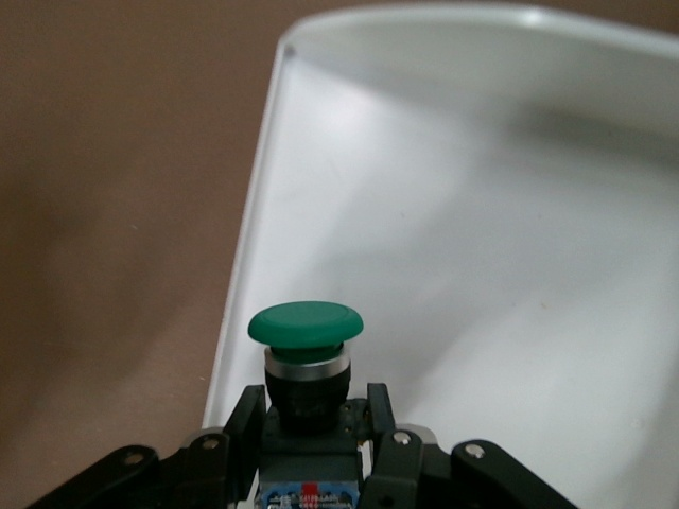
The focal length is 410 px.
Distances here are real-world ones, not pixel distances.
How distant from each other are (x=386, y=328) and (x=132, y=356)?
0.174 meters

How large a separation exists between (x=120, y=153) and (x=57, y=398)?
0.572ft

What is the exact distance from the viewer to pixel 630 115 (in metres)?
0.205

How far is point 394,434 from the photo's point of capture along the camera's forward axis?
117mm

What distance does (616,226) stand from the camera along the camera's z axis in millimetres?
215

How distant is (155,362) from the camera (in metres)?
0.275

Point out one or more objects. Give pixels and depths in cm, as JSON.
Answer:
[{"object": "green button", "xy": [307, 345], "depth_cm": 12.5}]

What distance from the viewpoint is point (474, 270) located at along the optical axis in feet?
0.746

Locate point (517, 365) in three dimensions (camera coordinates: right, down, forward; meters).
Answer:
(0.098, 0.061, 0.230)

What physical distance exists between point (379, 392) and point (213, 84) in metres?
0.208

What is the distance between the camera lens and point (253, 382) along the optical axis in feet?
0.843

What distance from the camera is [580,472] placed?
0.712 ft

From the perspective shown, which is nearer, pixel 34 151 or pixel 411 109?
pixel 411 109

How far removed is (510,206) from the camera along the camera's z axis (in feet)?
0.729

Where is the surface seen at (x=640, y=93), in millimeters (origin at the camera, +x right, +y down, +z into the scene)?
(144, -78, 196)

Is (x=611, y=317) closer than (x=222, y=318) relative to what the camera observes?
Yes

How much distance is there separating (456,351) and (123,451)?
175 mm

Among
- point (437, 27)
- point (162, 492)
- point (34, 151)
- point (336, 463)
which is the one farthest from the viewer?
point (34, 151)
